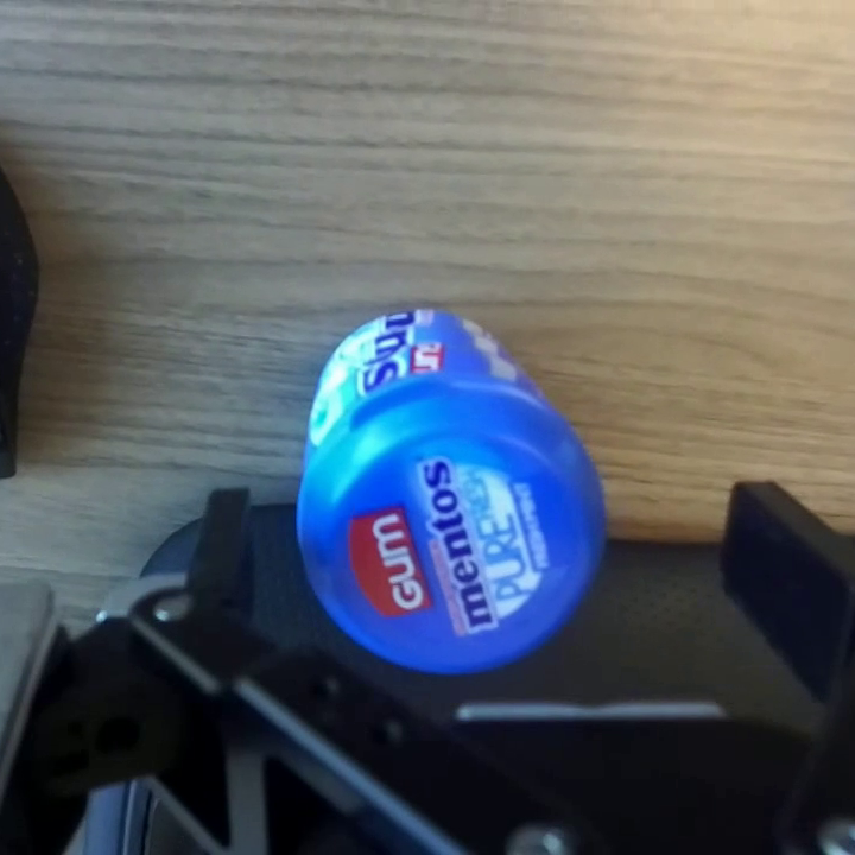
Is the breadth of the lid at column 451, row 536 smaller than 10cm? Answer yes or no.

yes

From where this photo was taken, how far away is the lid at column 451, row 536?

about 5.7in

